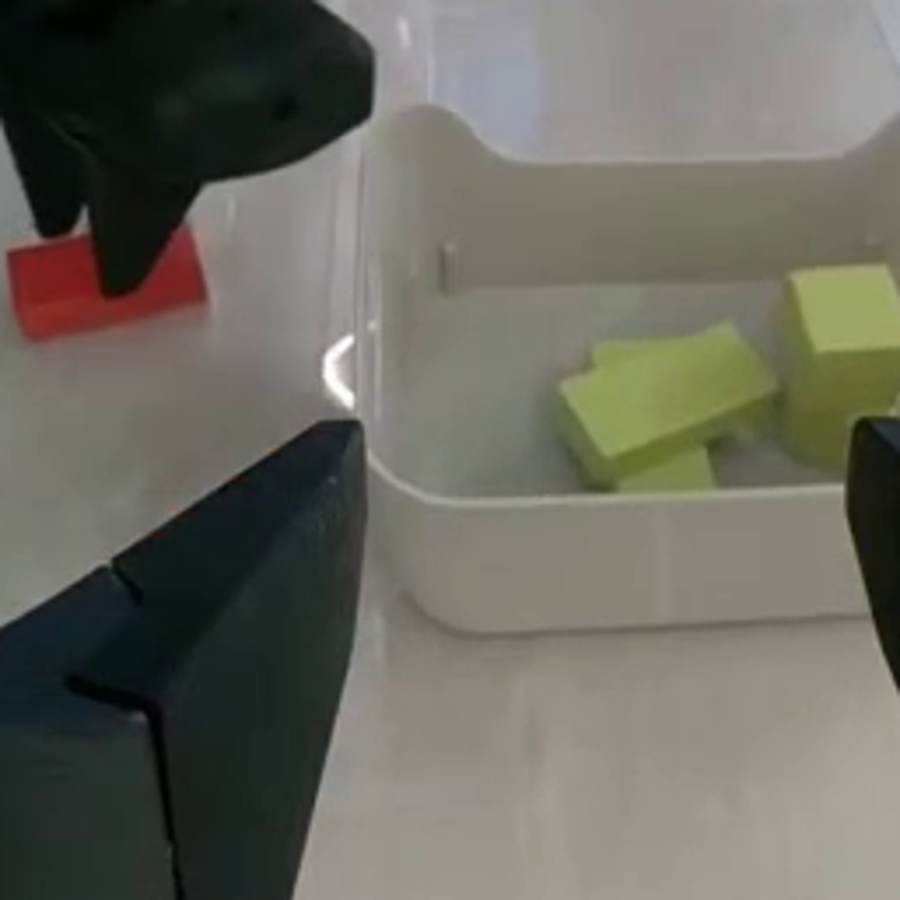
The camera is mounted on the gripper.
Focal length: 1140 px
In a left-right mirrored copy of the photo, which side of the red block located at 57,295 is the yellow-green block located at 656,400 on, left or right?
left

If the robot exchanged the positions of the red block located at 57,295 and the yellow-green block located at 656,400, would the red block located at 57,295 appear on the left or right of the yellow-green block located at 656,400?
right

